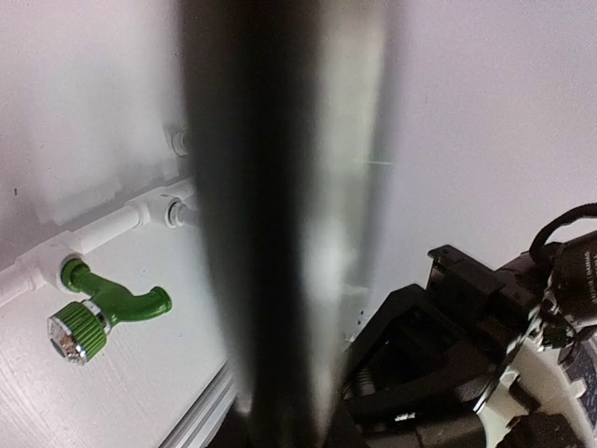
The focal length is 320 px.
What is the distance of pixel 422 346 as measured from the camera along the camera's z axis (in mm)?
123

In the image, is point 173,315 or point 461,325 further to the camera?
point 173,315

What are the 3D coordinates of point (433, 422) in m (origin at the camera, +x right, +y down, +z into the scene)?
(0.057, 0.081, 0.099)

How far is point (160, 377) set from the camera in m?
0.344

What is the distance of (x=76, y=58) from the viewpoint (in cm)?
28.8

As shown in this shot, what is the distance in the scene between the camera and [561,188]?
515 mm

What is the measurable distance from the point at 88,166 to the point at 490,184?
706mm

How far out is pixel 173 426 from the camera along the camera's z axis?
1.107 feet

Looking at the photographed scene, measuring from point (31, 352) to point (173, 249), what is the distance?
0.236m

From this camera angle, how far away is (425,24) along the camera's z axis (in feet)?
1.737

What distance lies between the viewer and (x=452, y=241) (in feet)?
2.108

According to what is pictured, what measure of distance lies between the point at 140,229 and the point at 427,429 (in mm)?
367

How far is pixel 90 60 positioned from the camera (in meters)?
0.308

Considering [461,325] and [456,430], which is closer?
[456,430]

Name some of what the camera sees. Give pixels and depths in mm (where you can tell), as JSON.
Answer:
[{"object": "green faucet", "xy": [104, 302], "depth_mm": 187}, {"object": "blurred dark bar", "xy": [271, 234]}]

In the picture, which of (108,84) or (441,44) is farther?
(441,44)

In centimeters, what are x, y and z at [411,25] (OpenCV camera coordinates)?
(25.1, -39.7, 54.0)

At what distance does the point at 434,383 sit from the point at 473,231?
62.7 centimetres
